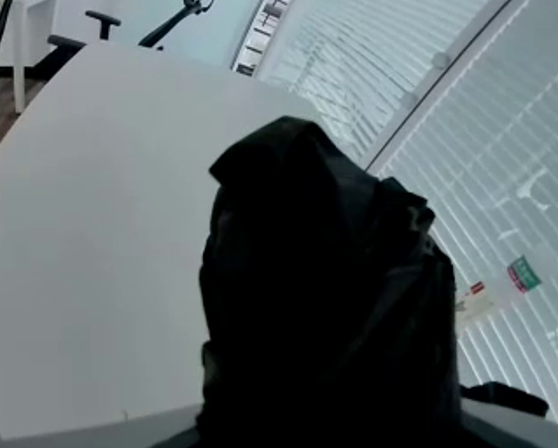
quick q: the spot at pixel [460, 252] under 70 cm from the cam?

yes

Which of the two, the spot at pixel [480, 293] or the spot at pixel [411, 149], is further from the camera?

the spot at pixel [411, 149]

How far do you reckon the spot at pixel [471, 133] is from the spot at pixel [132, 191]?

53.5 cm

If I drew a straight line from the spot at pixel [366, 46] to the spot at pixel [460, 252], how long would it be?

63.6 cm

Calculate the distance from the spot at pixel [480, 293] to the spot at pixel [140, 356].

34.6 cm

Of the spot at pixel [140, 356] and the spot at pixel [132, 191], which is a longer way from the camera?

the spot at pixel [132, 191]

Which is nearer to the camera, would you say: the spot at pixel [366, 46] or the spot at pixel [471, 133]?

the spot at pixel [471, 133]

